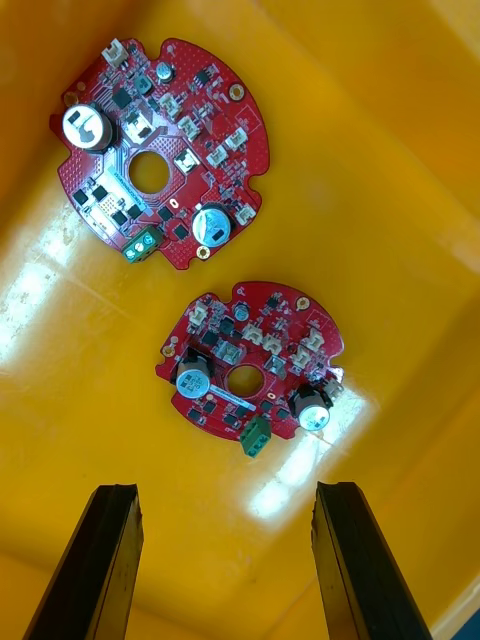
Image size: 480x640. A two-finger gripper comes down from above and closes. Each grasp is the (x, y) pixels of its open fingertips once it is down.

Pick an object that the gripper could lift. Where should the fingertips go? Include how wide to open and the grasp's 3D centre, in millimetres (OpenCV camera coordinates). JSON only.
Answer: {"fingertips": [[171, 210], [253, 236]], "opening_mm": 38, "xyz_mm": [-8, -38, 175]}

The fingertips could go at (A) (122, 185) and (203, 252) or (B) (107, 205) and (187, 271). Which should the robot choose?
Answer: B

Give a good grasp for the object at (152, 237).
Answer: [[121, 213], [167, 271]]

